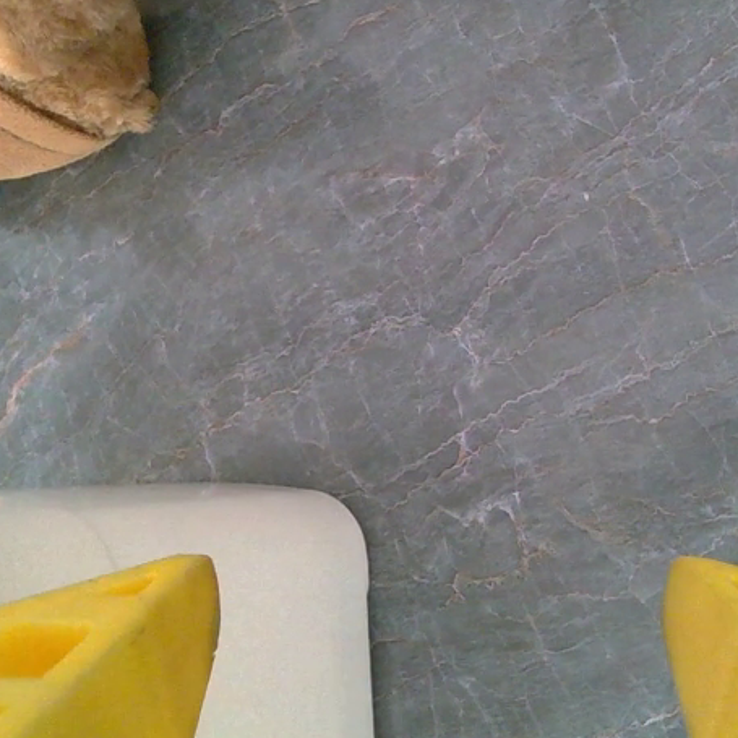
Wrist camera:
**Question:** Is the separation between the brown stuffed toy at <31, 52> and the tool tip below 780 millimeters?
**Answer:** yes

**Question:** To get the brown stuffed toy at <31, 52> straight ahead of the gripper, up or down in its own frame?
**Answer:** up

